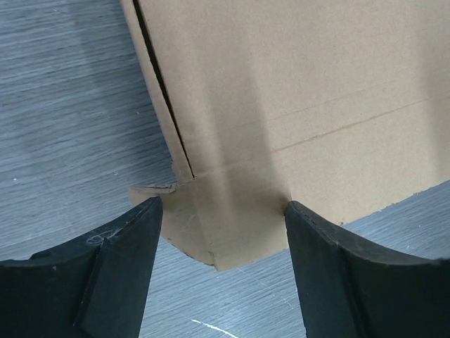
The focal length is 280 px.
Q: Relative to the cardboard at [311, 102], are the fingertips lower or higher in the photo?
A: The fingertips are lower in the photo.
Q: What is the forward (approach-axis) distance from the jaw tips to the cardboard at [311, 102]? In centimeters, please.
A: 3.6 centimeters ahead.
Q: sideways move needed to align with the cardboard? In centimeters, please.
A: About 4.7 centimeters right.
